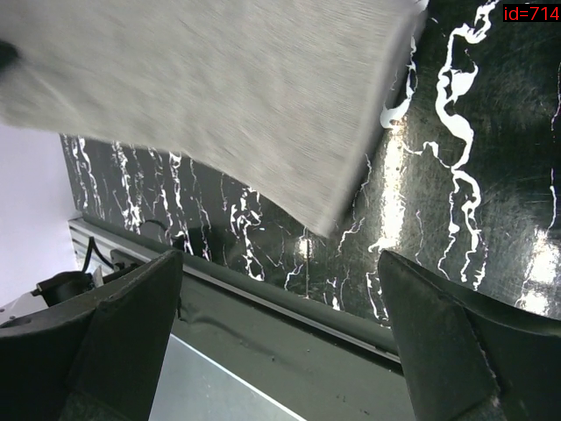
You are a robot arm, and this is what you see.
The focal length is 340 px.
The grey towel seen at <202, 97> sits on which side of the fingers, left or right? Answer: left
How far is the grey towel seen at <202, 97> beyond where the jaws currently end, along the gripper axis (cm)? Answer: 21.2 cm
